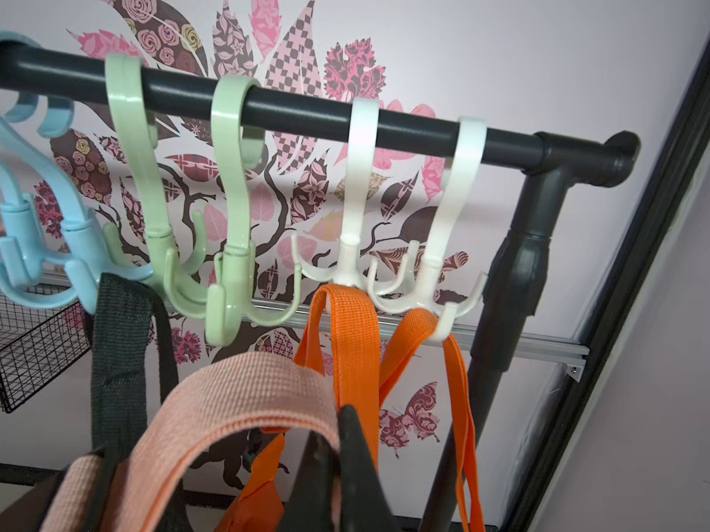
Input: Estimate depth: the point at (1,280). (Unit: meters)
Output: 0.148 m
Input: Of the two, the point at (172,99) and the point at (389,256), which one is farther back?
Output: the point at (389,256)
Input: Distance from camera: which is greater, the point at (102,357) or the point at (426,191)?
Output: the point at (426,191)
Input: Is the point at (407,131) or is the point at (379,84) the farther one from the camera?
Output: the point at (379,84)
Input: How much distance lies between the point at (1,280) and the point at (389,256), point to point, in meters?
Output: 0.443 m
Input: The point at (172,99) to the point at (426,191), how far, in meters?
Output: 0.399 m
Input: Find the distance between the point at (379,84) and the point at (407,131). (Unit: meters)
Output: 0.314 m
